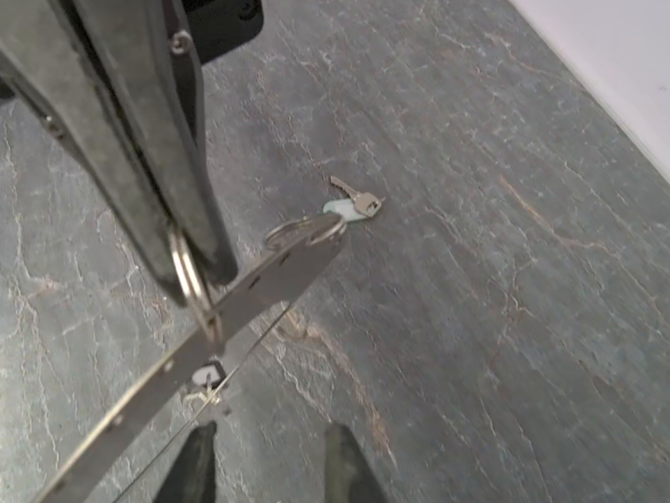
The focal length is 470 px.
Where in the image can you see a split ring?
(204, 316)

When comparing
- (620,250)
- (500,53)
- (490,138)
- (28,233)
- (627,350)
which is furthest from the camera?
(500,53)

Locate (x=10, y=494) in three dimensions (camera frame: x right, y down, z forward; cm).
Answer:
(-19.4, 13.4, 27.3)

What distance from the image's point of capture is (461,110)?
539mm

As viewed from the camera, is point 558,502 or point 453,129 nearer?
point 558,502

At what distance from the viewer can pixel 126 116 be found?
76 mm

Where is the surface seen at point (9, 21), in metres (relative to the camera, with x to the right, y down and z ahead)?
(-0.056, -0.037, 0.070)

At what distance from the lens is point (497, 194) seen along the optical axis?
0.49 metres

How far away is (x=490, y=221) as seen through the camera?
0.47 meters

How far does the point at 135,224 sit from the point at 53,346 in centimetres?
29.8

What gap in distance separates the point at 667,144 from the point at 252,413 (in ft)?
1.77

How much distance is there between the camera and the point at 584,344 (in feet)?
1.40

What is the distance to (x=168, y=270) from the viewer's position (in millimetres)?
75

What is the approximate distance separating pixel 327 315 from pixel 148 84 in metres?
0.31

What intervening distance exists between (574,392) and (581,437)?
0.03m

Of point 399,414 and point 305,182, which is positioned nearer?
point 399,414

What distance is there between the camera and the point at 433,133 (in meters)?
0.51

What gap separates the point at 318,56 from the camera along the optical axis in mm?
529
